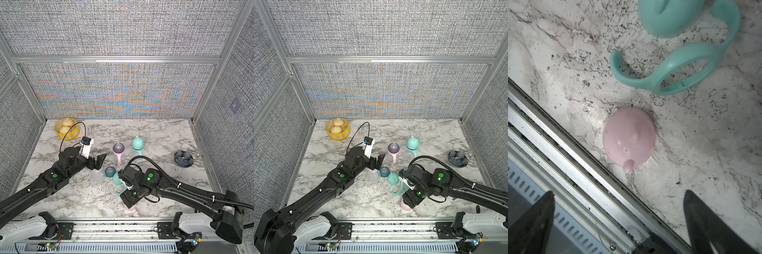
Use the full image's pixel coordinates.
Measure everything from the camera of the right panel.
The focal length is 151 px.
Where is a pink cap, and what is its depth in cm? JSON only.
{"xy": [629, 139], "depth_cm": 15.9}
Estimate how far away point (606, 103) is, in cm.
20.7
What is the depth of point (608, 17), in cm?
18.5
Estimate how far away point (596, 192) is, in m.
0.23
